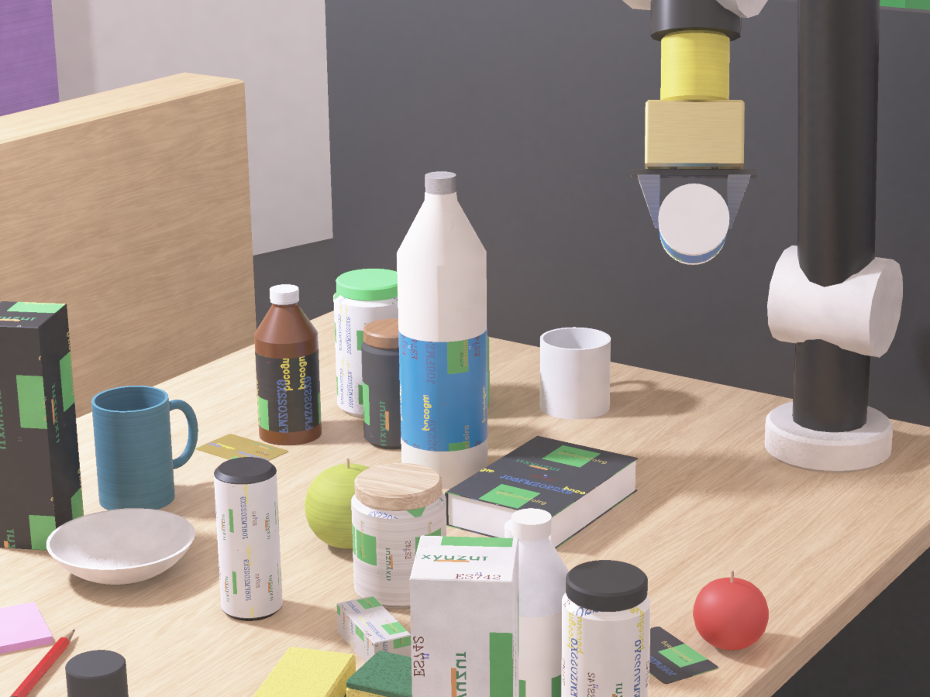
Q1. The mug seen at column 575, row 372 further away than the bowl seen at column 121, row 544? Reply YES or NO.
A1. YES.

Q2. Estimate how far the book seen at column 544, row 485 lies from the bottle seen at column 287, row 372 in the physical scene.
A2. Approx. 0.33 m.

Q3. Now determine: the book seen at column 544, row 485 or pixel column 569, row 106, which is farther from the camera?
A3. Pixel column 569, row 106.

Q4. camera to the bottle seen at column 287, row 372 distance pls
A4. Approx. 2.02 m.

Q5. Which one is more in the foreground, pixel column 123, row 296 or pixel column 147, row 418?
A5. Pixel column 147, row 418.

